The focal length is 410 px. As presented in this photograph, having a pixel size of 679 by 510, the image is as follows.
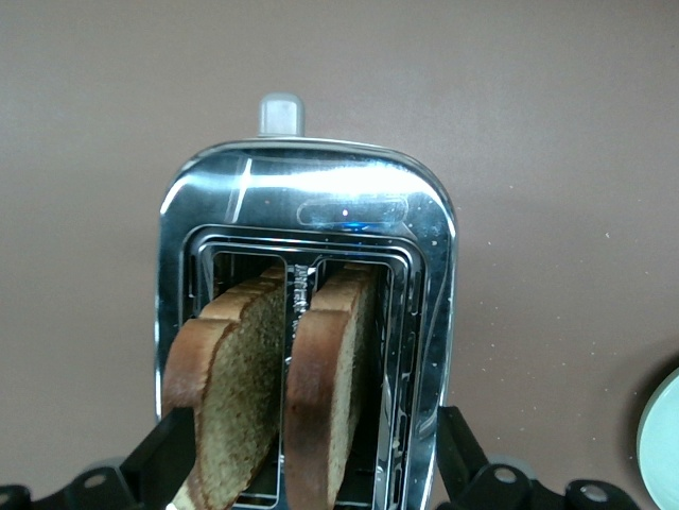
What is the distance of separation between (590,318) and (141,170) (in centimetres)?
44.0

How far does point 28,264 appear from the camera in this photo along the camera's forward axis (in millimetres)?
401

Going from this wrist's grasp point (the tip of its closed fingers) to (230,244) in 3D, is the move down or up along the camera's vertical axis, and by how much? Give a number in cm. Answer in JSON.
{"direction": "up", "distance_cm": 6.9}

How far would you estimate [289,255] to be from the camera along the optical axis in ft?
0.652

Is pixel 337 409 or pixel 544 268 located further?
pixel 544 268

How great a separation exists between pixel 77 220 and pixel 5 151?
0.091 meters

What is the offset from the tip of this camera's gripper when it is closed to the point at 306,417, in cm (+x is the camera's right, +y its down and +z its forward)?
(-0.4, 0.0, -0.3)

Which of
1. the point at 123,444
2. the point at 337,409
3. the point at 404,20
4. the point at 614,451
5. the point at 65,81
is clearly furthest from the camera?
the point at 123,444

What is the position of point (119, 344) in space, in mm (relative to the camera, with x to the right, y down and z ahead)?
(-224, 85, 409)

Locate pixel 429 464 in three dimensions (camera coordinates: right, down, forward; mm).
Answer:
(46, 109, 218)

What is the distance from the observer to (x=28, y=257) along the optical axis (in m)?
0.400

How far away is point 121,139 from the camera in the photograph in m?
0.377

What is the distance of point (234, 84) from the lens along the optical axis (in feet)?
1.195

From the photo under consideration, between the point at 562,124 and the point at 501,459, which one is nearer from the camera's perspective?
the point at 562,124

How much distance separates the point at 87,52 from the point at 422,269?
1.214 feet

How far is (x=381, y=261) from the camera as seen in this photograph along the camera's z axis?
198 mm

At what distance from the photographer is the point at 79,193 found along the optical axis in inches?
15.24

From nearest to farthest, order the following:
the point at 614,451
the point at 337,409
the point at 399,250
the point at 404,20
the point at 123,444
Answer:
the point at 337,409 < the point at 399,250 < the point at 404,20 < the point at 614,451 < the point at 123,444

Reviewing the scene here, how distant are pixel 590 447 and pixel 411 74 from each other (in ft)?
1.289

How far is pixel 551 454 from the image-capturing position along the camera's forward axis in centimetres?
40.3

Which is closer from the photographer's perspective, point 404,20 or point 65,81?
point 404,20

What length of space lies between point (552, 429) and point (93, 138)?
51.8 cm

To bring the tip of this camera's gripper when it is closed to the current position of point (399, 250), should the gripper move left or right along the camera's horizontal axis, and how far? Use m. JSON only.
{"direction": "right", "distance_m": 0.037}

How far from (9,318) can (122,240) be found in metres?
0.149

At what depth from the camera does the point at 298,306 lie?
0.666 feet

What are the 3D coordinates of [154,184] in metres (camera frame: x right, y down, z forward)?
(-0.176, -0.070, 0.381)

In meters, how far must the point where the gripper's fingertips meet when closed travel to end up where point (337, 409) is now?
0.012
